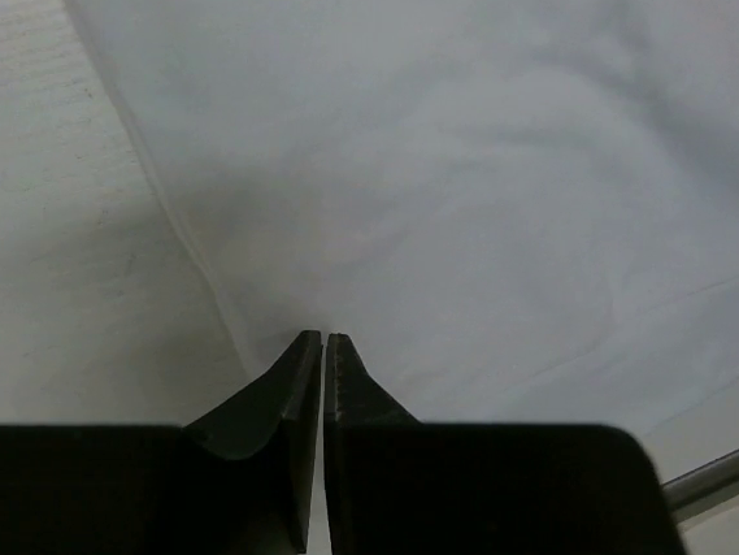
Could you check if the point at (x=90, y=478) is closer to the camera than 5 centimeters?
yes
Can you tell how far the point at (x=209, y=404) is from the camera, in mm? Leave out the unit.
163
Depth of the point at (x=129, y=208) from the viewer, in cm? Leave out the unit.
13.5
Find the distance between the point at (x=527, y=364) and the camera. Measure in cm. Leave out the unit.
20.6
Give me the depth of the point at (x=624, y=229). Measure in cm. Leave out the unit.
19.9
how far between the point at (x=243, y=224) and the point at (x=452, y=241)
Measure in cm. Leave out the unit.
7.0
